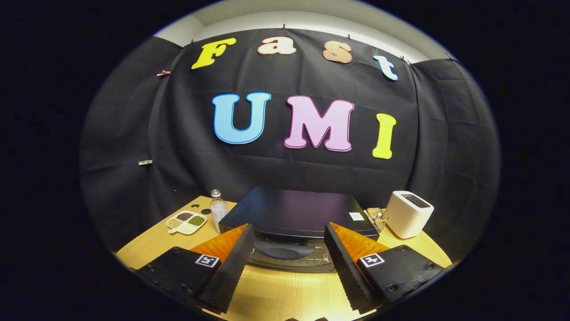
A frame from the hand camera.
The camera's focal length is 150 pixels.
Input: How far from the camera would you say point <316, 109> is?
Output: 27.5 in
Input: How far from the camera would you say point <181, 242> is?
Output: 12.3 in
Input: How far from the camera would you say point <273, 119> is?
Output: 27.8 in
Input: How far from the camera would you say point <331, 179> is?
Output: 30.0 in
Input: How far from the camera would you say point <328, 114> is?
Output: 27.7 in
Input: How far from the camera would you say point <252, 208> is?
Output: 11.7 in
